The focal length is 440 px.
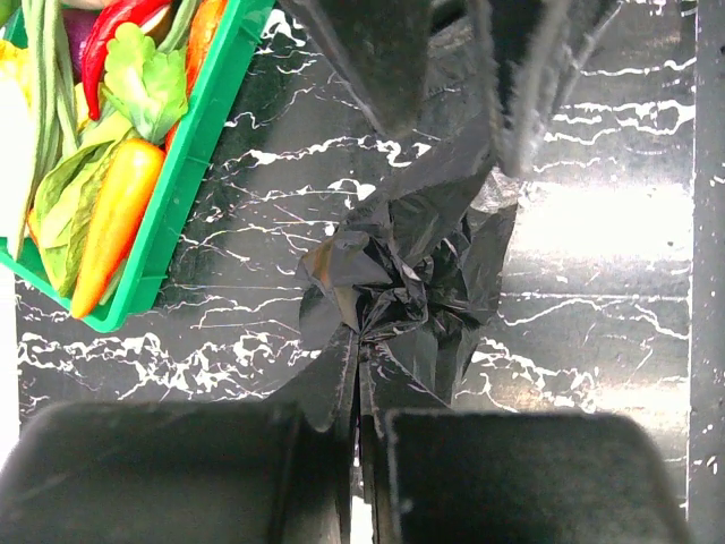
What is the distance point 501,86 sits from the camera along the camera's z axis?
0.243ft

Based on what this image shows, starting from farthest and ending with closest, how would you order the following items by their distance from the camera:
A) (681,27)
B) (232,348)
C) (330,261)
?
(232,348) → (681,27) → (330,261)

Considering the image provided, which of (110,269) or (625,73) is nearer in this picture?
(625,73)

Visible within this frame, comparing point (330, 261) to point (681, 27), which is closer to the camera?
point (330, 261)

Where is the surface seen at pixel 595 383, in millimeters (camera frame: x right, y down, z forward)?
(184, 86, 350)

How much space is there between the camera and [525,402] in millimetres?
366

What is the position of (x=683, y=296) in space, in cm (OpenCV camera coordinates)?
(24.2, 1.5, 33.1)

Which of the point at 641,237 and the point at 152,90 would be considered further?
the point at 152,90

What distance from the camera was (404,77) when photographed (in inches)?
4.08

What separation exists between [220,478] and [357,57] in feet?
0.269

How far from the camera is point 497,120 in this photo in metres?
0.084

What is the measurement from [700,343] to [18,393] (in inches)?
28.17

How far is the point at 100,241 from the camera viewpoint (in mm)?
395

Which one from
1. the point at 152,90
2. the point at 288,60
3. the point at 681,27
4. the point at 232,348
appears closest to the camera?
the point at 681,27

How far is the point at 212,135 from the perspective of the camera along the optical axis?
42.4 cm

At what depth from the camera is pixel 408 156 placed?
38.6 centimetres

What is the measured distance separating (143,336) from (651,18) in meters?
0.546

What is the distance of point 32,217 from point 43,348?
0.188 m

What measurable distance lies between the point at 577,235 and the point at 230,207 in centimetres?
31.8

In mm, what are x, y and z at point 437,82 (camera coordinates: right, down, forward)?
(63, -166, 377)

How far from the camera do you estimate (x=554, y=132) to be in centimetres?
35.2

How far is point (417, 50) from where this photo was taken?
0.336ft
